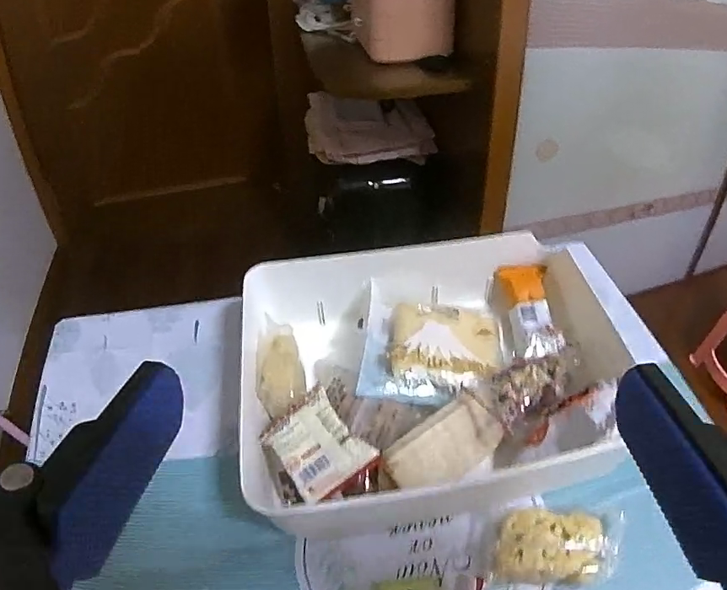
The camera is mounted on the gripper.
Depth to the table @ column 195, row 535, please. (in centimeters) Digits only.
38.7
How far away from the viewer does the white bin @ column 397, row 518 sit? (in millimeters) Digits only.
371
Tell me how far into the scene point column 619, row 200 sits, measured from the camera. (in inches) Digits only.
44.9
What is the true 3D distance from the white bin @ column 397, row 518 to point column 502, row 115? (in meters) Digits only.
0.753
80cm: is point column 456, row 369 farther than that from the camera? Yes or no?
no
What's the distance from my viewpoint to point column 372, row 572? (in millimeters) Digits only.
364
